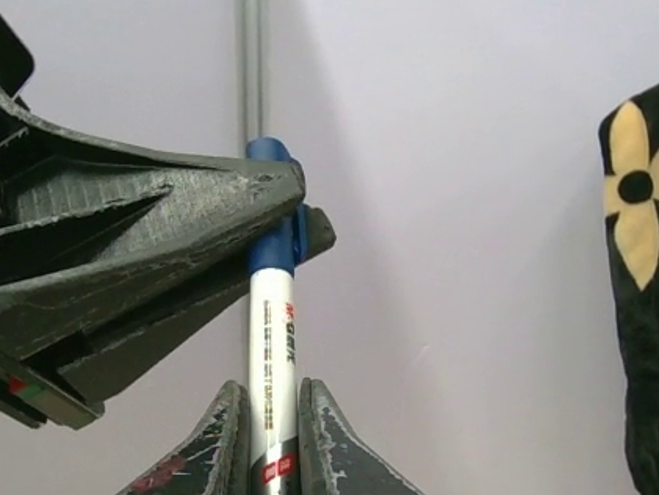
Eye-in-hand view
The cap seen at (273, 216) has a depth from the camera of 16.0 cm.
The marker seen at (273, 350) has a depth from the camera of 14.5 cm.
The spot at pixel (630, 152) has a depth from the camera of 60.8 cm.
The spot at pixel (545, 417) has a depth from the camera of 76.6 cm.
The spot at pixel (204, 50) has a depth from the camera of 88.9 cm.
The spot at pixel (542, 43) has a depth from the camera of 74.1 cm.
